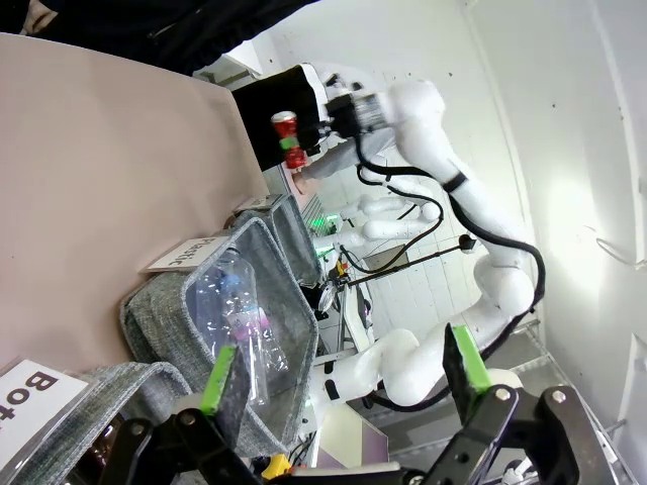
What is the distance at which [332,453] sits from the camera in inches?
37.42

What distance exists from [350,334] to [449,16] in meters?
2.860

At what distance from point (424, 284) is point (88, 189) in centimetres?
349.1

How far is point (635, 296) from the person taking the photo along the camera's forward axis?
1977 mm

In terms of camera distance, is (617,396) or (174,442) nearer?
(174,442)

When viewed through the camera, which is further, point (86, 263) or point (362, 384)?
point (362, 384)

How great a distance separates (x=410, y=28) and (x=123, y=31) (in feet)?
9.987

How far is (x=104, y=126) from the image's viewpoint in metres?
0.371

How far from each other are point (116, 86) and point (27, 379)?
397 millimetres

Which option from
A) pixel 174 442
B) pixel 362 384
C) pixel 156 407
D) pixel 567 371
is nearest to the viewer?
pixel 174 442

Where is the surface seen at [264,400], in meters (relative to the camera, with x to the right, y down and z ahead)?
(-0.081, 0.209, 0.469)

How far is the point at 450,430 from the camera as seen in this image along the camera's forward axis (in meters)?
2.700

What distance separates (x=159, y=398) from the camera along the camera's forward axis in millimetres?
269

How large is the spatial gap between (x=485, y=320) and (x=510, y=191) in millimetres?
2930

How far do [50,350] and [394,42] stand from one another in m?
3.369

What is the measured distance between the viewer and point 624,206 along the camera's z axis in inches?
74.36

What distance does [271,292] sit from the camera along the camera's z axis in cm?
59.2

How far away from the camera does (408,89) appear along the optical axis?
2.235 feet

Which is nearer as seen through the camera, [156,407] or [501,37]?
[156,407]

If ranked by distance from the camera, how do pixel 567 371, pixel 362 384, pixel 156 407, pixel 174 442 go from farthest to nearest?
pixel 567 371 > pixel 362 384 > pixel 156 407 > pixel 174 442

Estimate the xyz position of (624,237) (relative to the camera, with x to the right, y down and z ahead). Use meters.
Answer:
(2.126, -0.072, 1.971)

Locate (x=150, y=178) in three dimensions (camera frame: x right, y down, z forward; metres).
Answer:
(-0.234, -0.094, 0.450)

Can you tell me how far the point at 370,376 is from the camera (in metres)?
0.865
